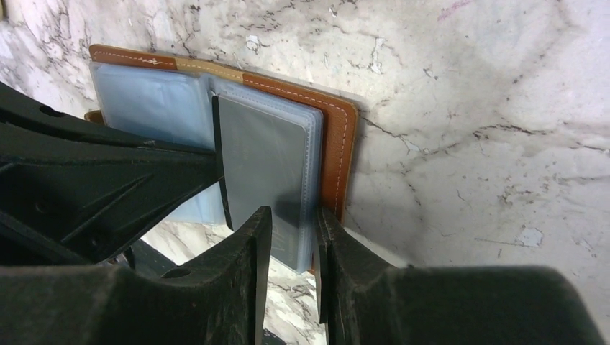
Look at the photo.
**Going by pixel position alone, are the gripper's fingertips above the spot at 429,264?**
yes

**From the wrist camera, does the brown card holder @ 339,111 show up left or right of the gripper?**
right

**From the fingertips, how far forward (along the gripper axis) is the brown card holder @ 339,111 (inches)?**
0.6

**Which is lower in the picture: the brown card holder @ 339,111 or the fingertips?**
the fingertips

